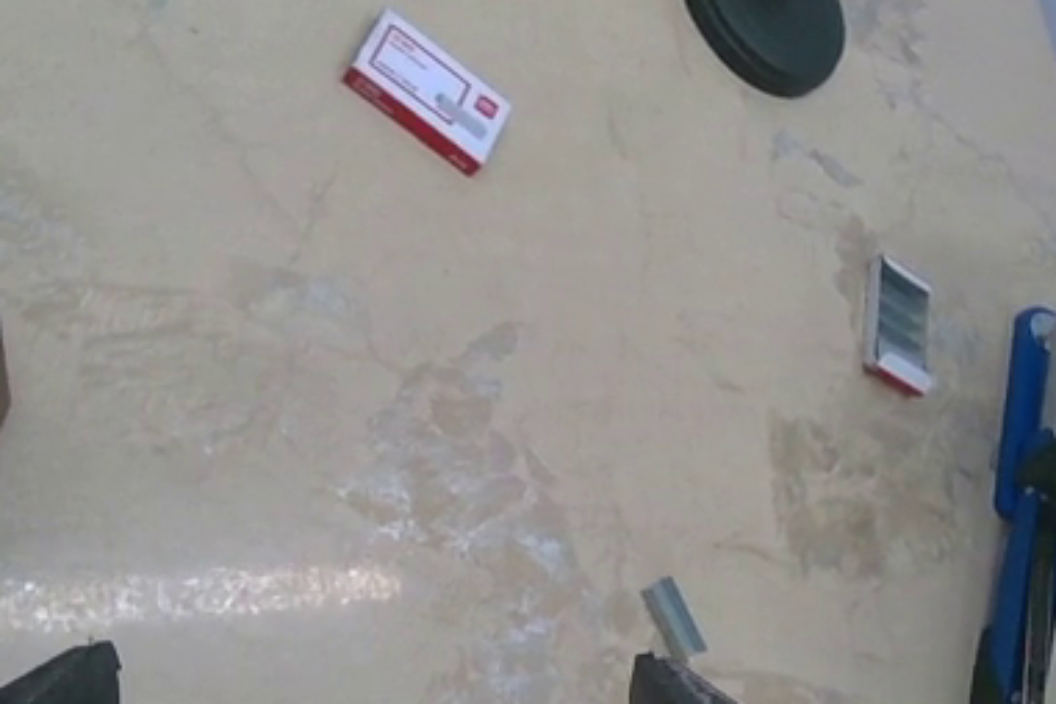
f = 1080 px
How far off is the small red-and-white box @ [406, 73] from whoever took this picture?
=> 45.0 cm
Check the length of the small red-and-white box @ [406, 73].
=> 6.8 cm
